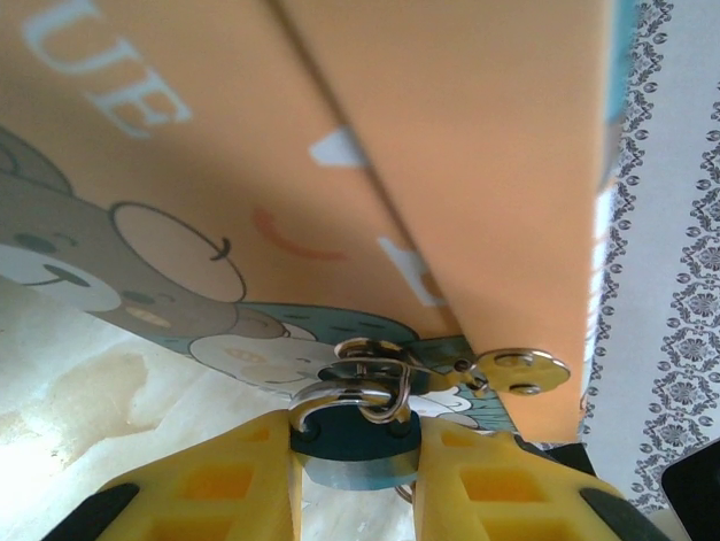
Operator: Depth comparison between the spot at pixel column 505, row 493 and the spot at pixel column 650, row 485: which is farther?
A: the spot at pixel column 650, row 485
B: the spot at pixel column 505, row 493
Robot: A
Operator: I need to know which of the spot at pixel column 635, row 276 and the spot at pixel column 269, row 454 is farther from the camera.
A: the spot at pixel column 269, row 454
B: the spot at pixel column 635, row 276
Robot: B
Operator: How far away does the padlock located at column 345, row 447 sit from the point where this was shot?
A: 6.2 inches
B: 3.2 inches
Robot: B
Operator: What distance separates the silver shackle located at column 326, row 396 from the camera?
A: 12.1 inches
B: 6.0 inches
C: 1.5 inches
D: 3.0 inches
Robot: D
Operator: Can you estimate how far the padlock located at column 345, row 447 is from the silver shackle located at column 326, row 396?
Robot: 0.5 inches.
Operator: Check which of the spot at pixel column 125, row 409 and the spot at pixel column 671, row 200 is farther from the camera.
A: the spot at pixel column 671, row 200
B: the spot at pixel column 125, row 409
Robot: A
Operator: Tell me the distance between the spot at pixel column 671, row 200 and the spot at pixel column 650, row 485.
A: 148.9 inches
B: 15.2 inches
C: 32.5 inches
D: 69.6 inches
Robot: B
